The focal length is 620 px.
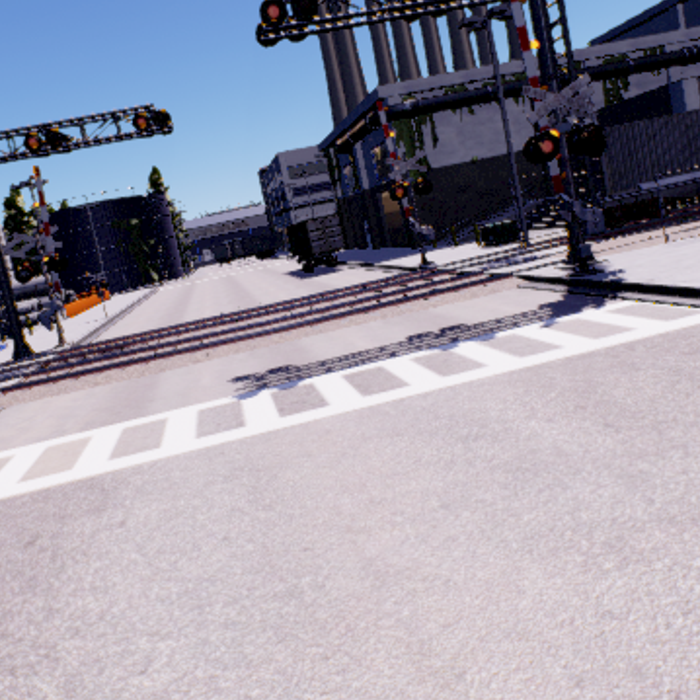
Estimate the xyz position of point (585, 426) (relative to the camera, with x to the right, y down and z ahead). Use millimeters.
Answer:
(2697, 838, 7632)

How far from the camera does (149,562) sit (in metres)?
6.25

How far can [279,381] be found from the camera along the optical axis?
12.8 m

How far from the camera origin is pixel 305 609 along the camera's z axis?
5072 millimetres

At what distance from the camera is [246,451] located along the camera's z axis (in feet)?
29.4

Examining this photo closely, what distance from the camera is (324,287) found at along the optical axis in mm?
30510

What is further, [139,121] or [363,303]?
[139,121]

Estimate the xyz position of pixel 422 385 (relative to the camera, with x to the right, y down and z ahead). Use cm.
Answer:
(115, 53, 1056)

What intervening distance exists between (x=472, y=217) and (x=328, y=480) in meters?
37.4

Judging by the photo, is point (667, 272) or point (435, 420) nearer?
point (435, 420)

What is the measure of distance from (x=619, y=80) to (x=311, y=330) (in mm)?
36371

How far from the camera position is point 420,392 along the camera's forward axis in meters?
10.2

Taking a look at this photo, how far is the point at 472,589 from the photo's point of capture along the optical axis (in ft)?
16.3

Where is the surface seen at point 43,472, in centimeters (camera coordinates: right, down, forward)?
(-489, 192, 975)

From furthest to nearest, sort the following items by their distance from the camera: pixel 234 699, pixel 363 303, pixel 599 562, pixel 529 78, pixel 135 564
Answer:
pixel 363 303 → pixel 529 78 → pixel 135 564 → pixel 599 562 → pixel 234 699

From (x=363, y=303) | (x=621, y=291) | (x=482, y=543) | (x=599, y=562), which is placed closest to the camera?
(x=599, y=562)

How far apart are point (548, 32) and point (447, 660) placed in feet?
56.8

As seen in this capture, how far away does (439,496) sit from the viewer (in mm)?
6548

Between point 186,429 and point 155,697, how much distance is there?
6.48m

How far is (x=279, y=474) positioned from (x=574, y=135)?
13.0 metres

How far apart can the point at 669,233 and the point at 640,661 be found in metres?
20.2

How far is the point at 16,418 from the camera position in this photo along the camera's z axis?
46.8 ft

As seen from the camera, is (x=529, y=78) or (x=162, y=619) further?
(x=529, y=78)
